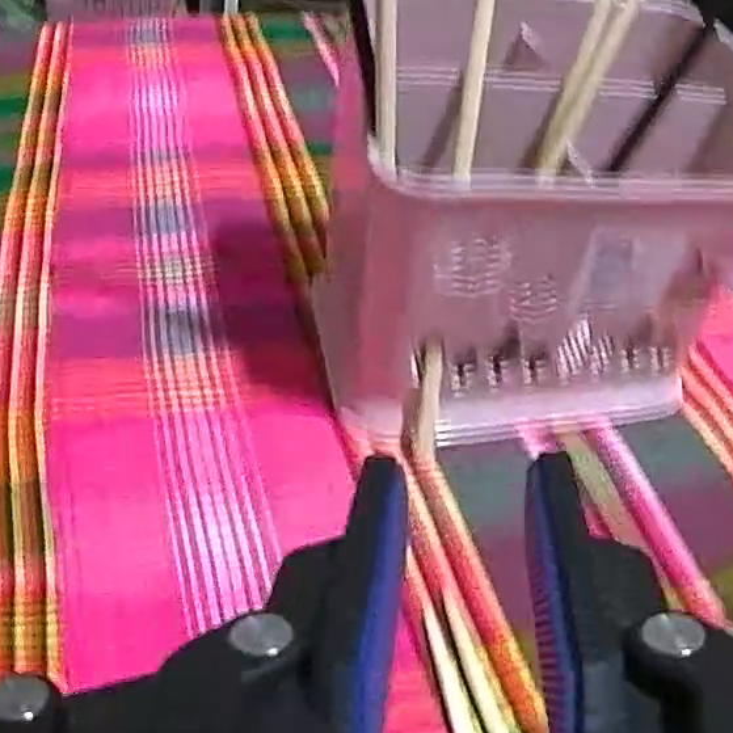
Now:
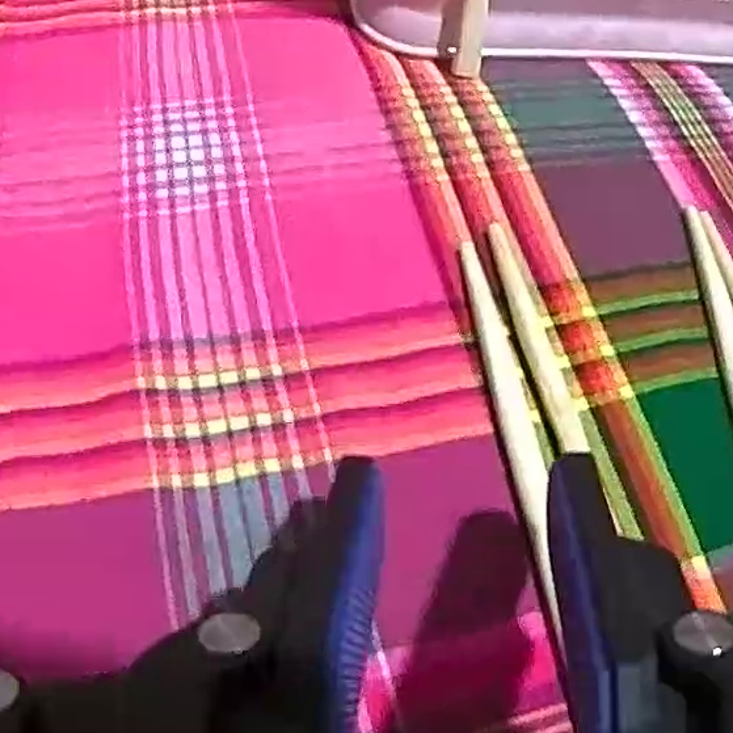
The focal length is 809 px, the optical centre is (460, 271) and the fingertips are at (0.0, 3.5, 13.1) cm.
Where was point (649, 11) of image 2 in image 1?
[568, 386]
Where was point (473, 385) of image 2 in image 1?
[435, 714]
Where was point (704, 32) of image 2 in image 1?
[614, 394]
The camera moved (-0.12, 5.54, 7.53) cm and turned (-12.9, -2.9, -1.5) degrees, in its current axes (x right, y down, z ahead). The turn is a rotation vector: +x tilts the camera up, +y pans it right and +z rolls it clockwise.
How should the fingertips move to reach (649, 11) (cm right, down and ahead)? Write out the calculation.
Same point in image 1: (568, 386)
Lens distortion: too large to triangulate
Depth ≈ 23.0 cm
Right of the camera ≈ 5.7 cm
Down from the camera ≈ -7.8 cm
Offset = (right, down, depth) - fingertips = (5.7, -7.8, 23.0) - (0.0, 3.5, 13.1) = (5.7, -11.3, 9.9) cm
Between the fingers? no
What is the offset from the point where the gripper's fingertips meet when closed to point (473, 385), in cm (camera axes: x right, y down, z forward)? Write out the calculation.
Same point in image 1: (435, 714)
Lens distortion: too large to triangulate
Depth ≈ 15.7 cm
Right of the camera = (x - centre x) · depth / focal length = (473 - 460) · 15.7 / 809 = 0.3 cm
Down from the camera = (y - centre y) · depth / focal length = (385 - 271) · 15.7 / 809 = 2.2 cm
Offset = (right, down, depth) - fingertips = (0.3, 2.2, 15.7) - (0.0, 3.5, 13.1) = (0.3, -1.3, 2.6) cm
Between the fingers? no
